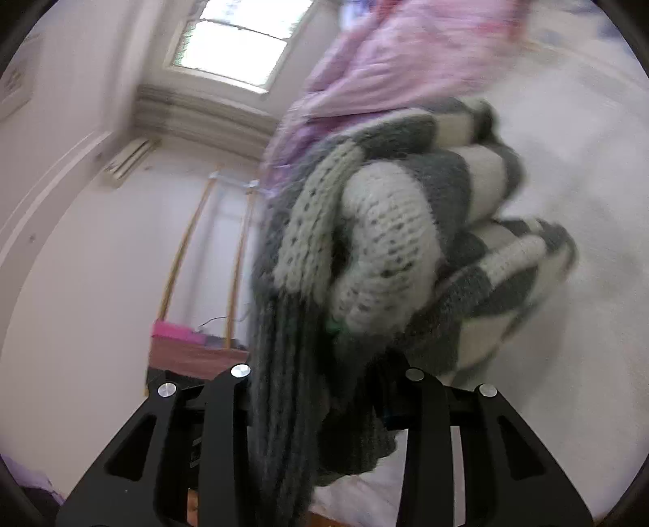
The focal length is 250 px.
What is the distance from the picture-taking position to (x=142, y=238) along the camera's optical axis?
1.81m

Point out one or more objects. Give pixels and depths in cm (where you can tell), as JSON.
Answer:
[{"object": "pink-topped cabinet", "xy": [191, 345], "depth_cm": 128.0}, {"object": "sweater", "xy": [385, 227]}, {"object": "window", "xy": [239, 45]}]

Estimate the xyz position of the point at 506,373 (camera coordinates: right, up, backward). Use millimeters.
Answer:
(175, -106, -175)

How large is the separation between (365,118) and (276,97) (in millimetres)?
2530

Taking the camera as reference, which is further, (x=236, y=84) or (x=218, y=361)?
(x=236, y=84)

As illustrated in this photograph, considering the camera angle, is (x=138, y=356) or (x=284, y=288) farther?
(x=138, y=356)

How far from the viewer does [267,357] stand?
0.07 m

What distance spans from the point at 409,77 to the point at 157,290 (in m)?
2.03

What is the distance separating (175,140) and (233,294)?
2.44 m

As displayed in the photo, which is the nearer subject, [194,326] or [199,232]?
[194,326]

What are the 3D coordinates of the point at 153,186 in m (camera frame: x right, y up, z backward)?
(-1.871, 0.855, -2.196)

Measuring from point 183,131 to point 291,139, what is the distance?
7.865 feet

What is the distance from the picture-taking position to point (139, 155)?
2201mm

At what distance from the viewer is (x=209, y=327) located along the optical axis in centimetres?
173.7

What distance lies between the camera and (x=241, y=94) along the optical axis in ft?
7.83

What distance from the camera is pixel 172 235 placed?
2.00m

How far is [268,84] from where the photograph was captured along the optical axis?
7.649 feet

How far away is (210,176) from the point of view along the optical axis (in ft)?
7.65
